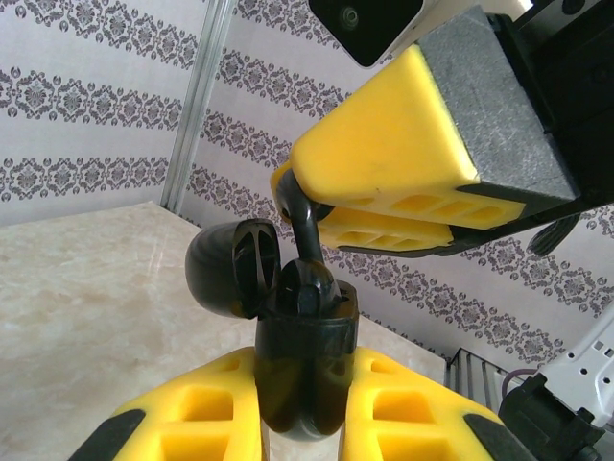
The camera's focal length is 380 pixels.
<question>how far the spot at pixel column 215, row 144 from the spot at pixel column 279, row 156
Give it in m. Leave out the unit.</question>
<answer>0.166</answer>
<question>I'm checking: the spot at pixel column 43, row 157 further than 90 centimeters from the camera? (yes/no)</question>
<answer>no</answer>
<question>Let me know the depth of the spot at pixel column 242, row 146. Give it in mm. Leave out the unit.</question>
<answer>844</answer>
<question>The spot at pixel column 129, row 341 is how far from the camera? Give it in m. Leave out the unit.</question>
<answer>0.458</answer>
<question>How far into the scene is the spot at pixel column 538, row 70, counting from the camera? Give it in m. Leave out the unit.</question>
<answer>0.113</answer>
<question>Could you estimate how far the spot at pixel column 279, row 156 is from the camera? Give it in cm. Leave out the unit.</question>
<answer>81.4</answer>
